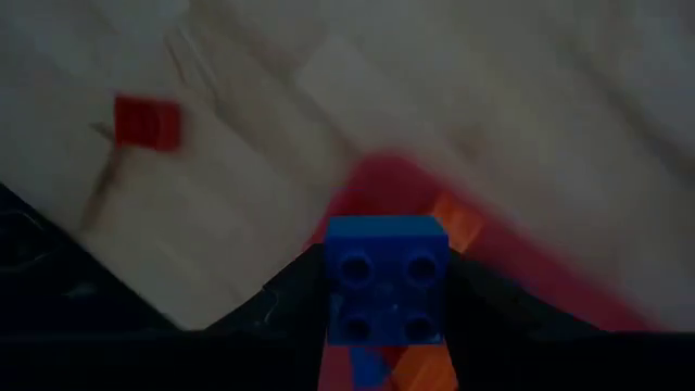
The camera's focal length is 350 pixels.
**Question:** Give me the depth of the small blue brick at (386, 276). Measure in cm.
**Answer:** 9.1 centimetres.

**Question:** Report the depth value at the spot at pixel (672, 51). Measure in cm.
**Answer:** Estimated at 21.4 centimetres.

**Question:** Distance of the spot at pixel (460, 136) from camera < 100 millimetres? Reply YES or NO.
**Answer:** NO

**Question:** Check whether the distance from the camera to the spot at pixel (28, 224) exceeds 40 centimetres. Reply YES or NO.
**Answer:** NO

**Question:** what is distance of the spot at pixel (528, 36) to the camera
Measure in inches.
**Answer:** Roughly 8.6 inches.

